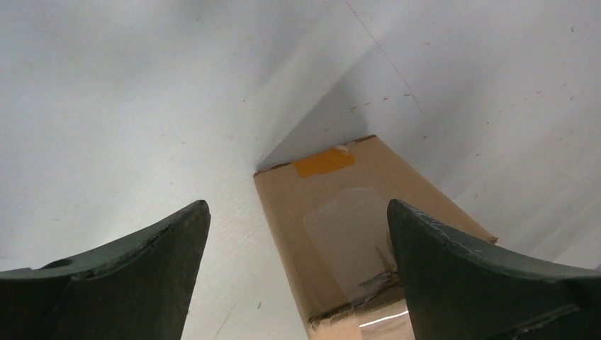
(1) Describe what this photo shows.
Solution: A brown cardboard box with pieces of tape on it sits on a pale, scuffed surface. Two dark gripper fingers reach in from the bottom of the view, with one of them overlapping part of the box.
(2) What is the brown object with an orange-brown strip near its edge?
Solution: It is a cardboard box.
(3) I'm wondering how far the point at (86, 319) is from the box near (354, 227). Report lengths in cm.
Solution: 12.4 cm
(4) Is the box near (354, 227) at a shallower depth than the point at (502, 195)? Answer yes or no.
Solution: yes
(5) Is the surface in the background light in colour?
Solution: Yes, the surface is a pale grey or white.
